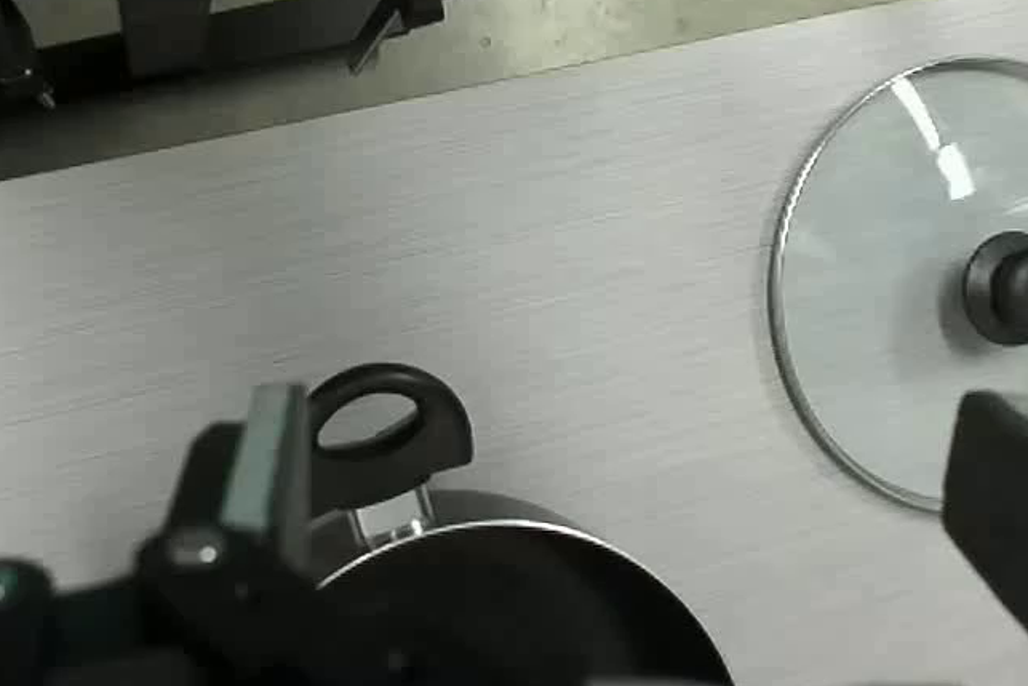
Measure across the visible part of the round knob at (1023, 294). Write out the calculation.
Real span ~ 5.9 cm
Endpoints: (1023, 232), (1023, 344)
Span in the image = 344 - 232 = 112 px
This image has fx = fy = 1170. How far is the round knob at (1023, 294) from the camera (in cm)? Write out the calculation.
Depth = focal length * real span / span in the image = 1170 * 5.9 / 112 = 61.6 cm
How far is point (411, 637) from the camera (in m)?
0.096
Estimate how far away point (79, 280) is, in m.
0.558
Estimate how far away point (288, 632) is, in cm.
10.1
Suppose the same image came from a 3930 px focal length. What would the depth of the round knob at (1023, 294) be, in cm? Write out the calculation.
Depth = focal length * real span / span in the image = 3930 * 5.9 / 112 = 207.0 cm
